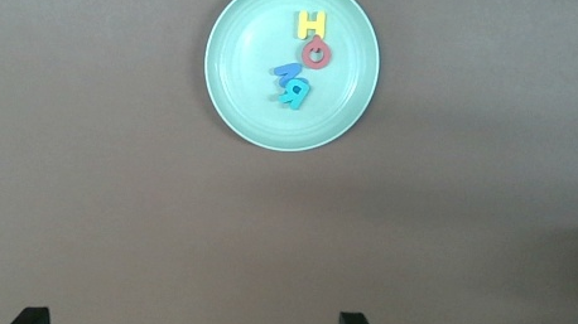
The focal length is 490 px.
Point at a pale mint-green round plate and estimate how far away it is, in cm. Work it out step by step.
Position in the image: (254, 39)
Opposite edges: (205, 63), (379, 63)
Span in pixels = 379 - 205 = 174 px
Real span: about 19.9 cm
Distance from the camera = focal length * real span / span in pixels = 490 * 19.9 / 174 = 56.0 cm
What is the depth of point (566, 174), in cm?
60.8
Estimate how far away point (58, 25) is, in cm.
58.1
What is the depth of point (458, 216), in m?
0.62
